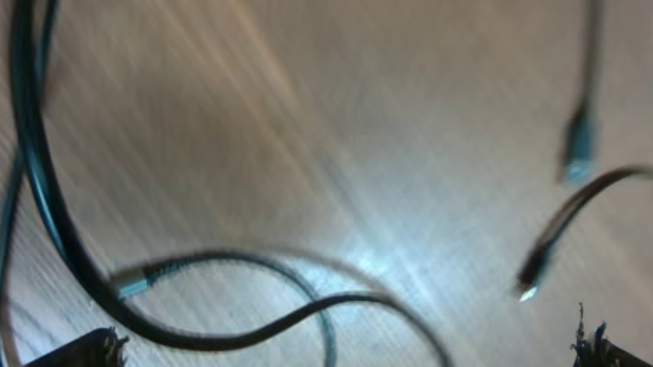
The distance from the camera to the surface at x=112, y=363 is 95 mm.
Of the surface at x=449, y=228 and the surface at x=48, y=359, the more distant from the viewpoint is the surface at x=449, y=228.
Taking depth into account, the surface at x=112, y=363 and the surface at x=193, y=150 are 161 mm apart.
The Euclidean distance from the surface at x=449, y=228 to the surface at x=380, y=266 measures 46 mm.
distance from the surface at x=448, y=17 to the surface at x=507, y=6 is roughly 38 mm
